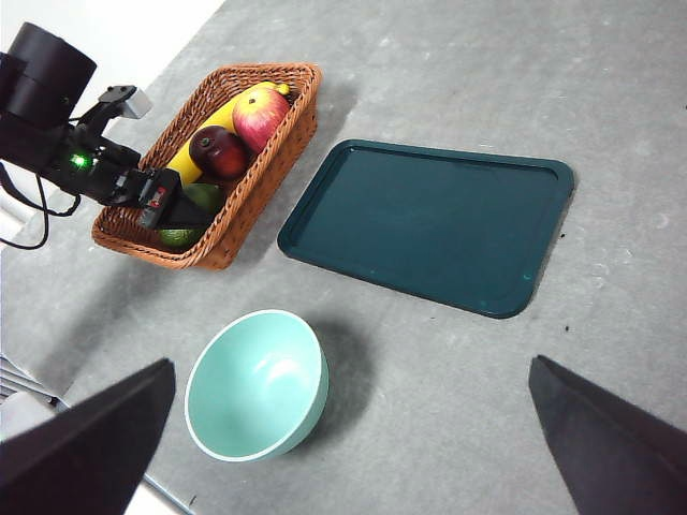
**Question:** Depth estimate for point column 630, row 485, please. No need to be exact. Reply in plain English.
**Answer:** In camera coordinates, point column 630, row 485 has a depth of 3 inches.

**Question:** Looking at this photo, what's the depth of point column 544, row 165? No need to be exact. Reply in plain English.
**Answer:** The distance from the camera to point column 544, row 165 is 17 inches.

**Question:** does point column 44, row 33 exceed 10 inches in distance from the camera
Return a boolean.
**Answer:** true

**Question:** What is the depth value of point column 267, row 208? No need to be exact. Reply in plain English.
**Answer:** Looking through the camera, point column 267, row 208 is about 22 inches away.

**Question:** how far between point column 44, row 33 and point column 236, row 436
No need to be exact. Reply in plain English.
**Answer:** Going straight from point column 44, row 33 to point column 236, row 436 covers 14 inches.

